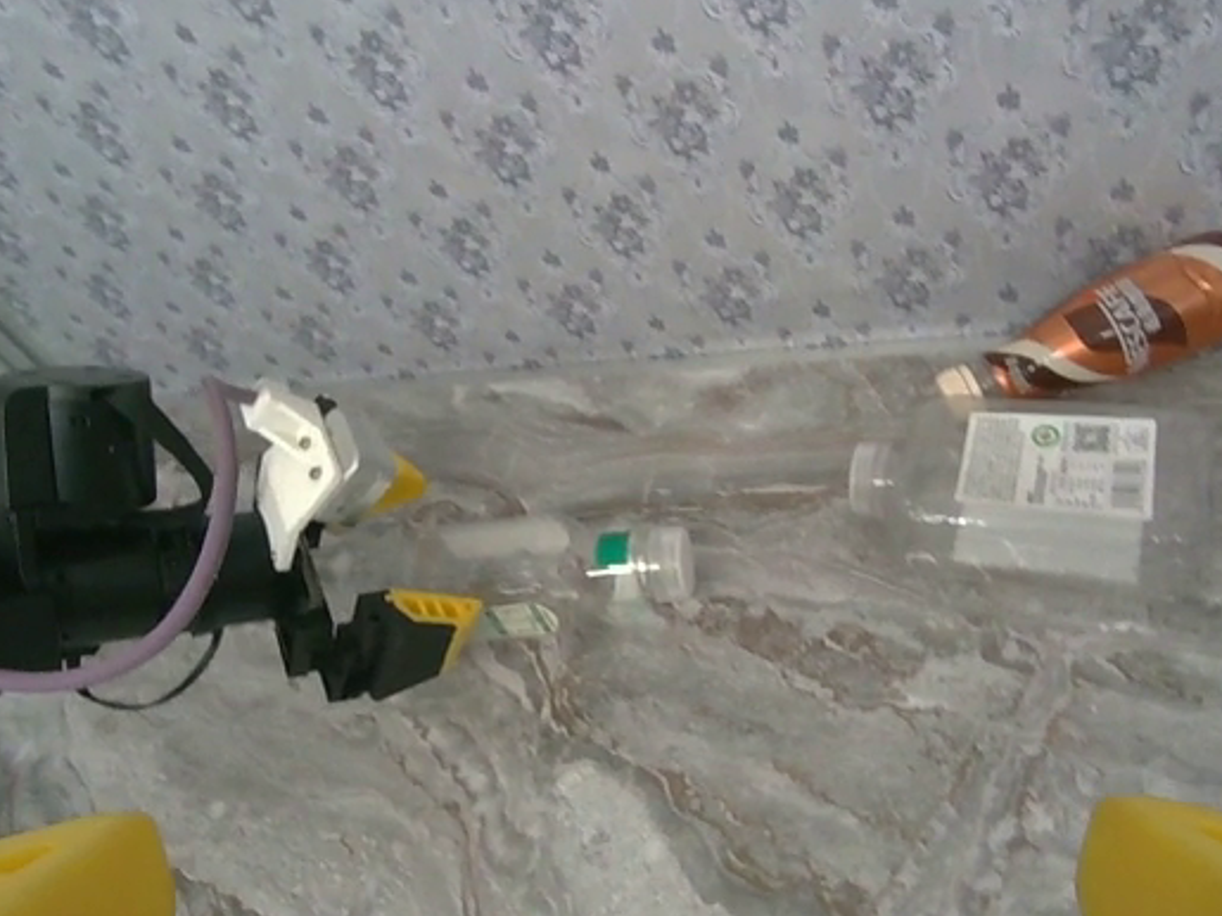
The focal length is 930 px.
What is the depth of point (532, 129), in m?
0.559
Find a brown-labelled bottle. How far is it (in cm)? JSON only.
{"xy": [1185, 297], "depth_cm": 47.7}
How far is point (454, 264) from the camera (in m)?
0.658
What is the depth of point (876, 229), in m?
0.560
